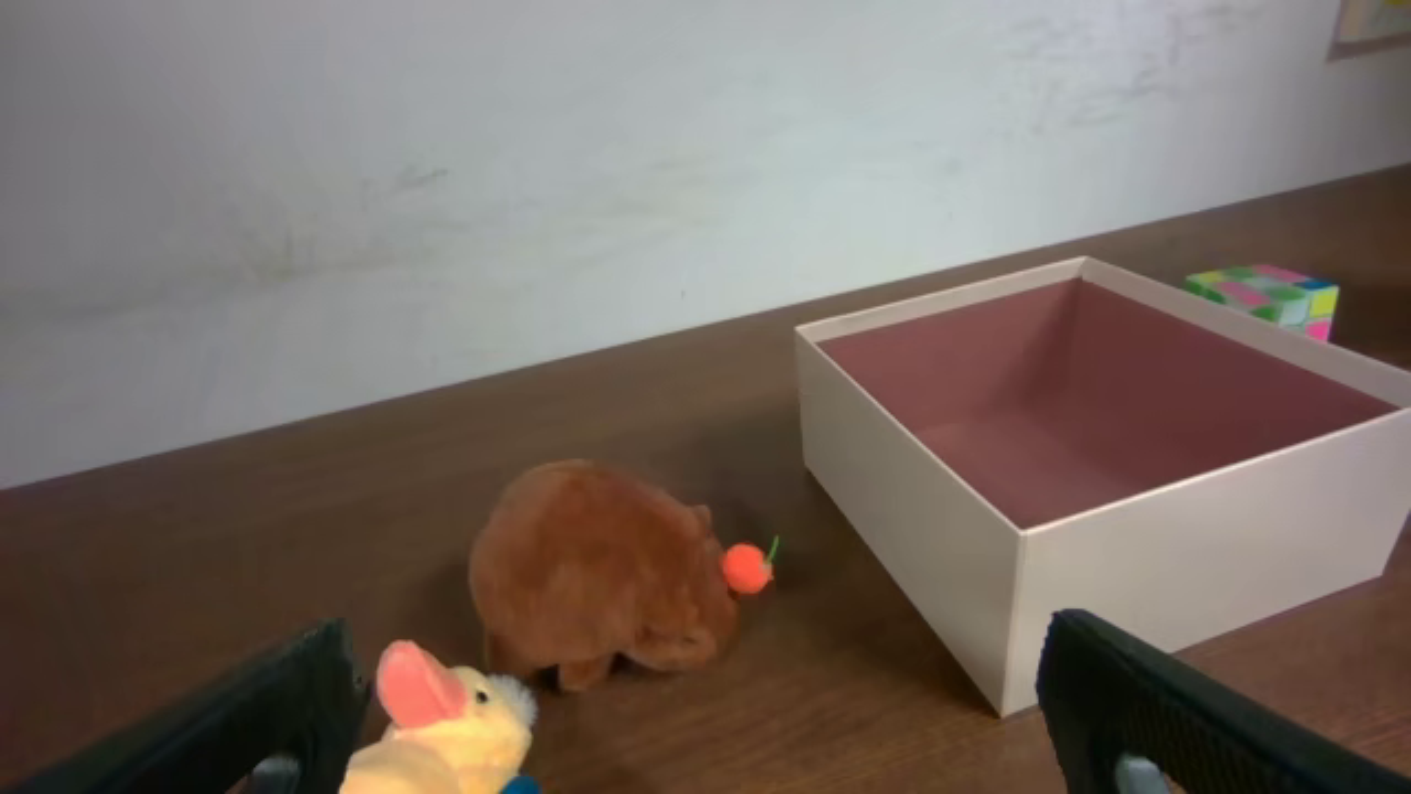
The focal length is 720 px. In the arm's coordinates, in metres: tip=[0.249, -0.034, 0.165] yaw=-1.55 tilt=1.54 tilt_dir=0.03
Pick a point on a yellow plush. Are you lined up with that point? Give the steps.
Yellow plush: pixel (453, 746)
Spot straight below the gripper: below the image
Gap right in the image ≈ -0.104 m
Gap up in the image ≈ 0.088 m
Image right, in the arm's axes = (cos(yaw), sin(yaw)) = (cos(-1.55), sin(-1.55)) = (0.021, -1.000)
Image up, in the arm's axes = (-sin(yaw), cos(yaw)) = (1.000, 0.021)
Move = gap right * image right + gap up * image up = -0.104 * (0.021, -1.000) + 0.088 * (1.000, 0.021) = (0.086, 0.106) m
New position = tip + move = (0.249, -0.034) + (0.086, 0.106) = (0.335, 0.072) m
Distance to move = sqrt(0.086^2 + 0.106^2) = 0.136 m
Lined up (within 0.02 m)? 0.136 >= 0.02, so no
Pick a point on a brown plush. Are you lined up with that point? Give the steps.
Brown plush: pixel (596, 554)
Spot straight below the gripper: below the image
Gap right in the image ≈ -0.059 m
Gap up in the image ≈ 0.152 m
Image right, in the arm's axes = (cos(yaw), sin(yaw)) = (cos(-1.55), sin(-1.55)) = (0.021, -1.000)
Image up, in the arm's axes = (-sin(yaw), cos(yaw)) = (1.000, 0.021)
Move = gap right * image right + gap up * image up = -0.059 * (0.021, -1.000) + 0.152 * (1.000, 0.021) = (0.151, 0.062) m
New position = tip + move = (0.249, -0.034) + (0.151, 0.062) = (0.400, 0.028) m
Distance to move = sqrt(0.151^2 + 0.062^2) = 0.163 m
Lined up (within 0.02 m)? 0.163 >= 0.02, so no
